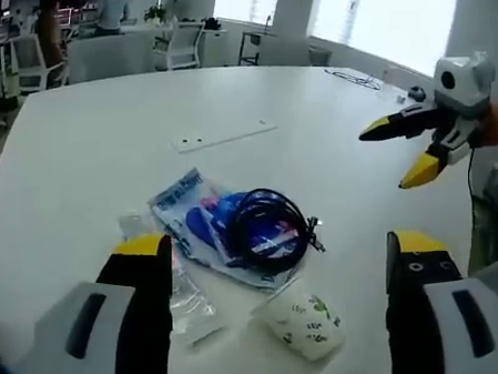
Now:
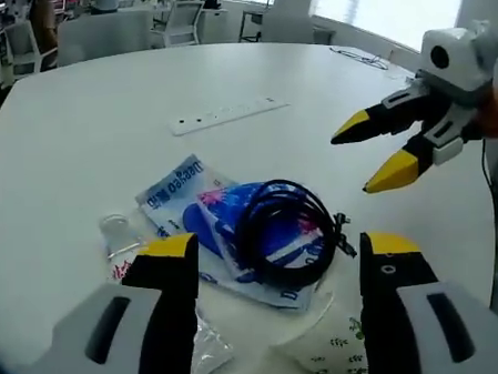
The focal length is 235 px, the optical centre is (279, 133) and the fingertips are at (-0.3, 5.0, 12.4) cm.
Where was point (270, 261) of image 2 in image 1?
[254, 252]
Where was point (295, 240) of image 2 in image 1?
[275, 237]
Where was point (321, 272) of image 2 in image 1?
[294, 262]
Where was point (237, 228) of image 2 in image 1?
[228, 225]
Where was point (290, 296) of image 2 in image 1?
[268, 279]
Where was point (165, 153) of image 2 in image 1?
[169, 167]
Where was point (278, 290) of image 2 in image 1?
[259, 274]
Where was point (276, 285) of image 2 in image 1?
[257, 270]
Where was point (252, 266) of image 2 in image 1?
[239, 255]
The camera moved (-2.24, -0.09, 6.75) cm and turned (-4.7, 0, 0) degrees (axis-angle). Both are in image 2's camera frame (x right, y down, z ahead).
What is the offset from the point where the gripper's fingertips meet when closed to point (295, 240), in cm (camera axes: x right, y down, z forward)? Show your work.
Match in image 1: (275, 237)
Lens distortion: small
With the camera's turn undone = (275, 237) rotated by (4.7, 0, 0) degrees = (275, 215)
Parallax in y = 215 - 240 = -25 px
Pixels from centre = 215 - 133 = 82 px
Depth = (focal length * move down - pixels from centre * move ahead) / parallax = (235 * (-0.09) - 82 * 6.75) / (-25) = (-21.15 - 553.5) / (-25) = -574.65 / (-25) = 23.0 cm
Right of the camera: about 1.7 cm
Down from the camera: about 11.3 cm
From the fingertips = (right, down, depth) - fingertips = (1.7, 11.3, 23.0) - (-0.3, 5.0, 12.4) = (2.0, 6.3, 10.6) cm
Is that point where the fingertips would close? no
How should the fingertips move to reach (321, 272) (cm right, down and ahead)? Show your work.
Match in image 1: (294, 262)
Lens distortion: too large to triangulate
Estimated depth: about 19.8 cm
Right of the camera: about 4.1 cm
Down from the camera: about 13.6 cm
From the fingertips = (right, down, depth) - fingertips = (4.1, 13.6, 19.8) - (-0.3, 5.0, 12.4) = (4.4, 8.6, 7.4) cm
Is that point where the fingertips would close? no
